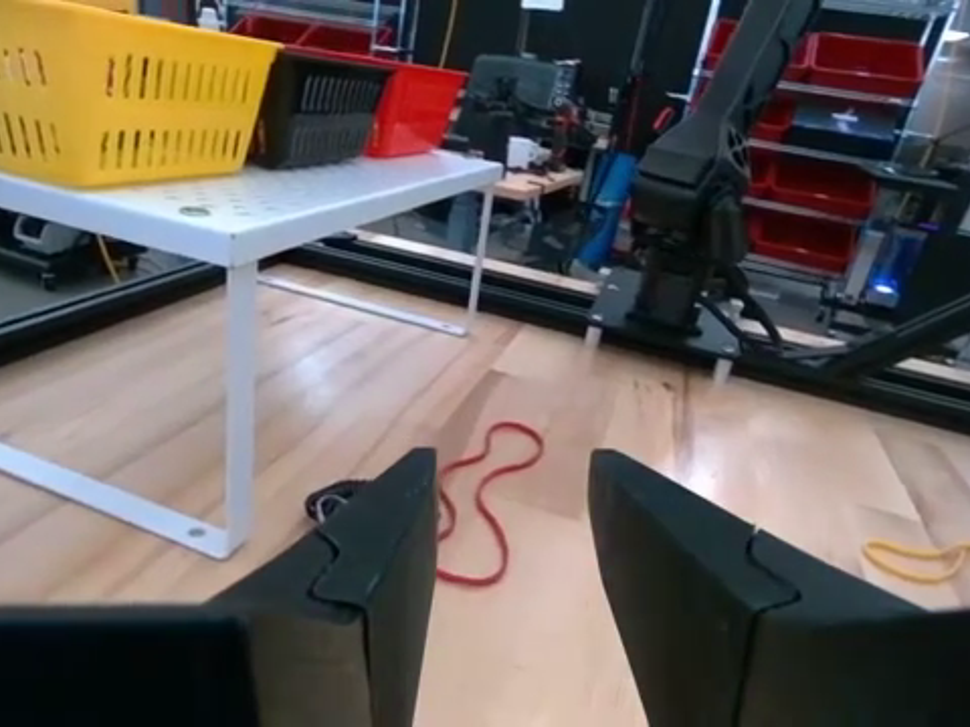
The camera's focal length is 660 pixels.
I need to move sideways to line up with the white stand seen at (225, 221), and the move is 3.5 in left.
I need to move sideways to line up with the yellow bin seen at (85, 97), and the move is 5.2 in left.
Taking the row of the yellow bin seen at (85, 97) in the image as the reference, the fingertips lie below it.
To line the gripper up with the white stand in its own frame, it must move 1.1 in up.
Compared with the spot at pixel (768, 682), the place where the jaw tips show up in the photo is higher.
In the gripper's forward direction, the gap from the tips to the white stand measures 5.0 in.
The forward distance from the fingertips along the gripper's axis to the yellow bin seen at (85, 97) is 5.1 in.
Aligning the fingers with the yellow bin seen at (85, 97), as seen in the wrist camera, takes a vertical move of 2.6 in up.
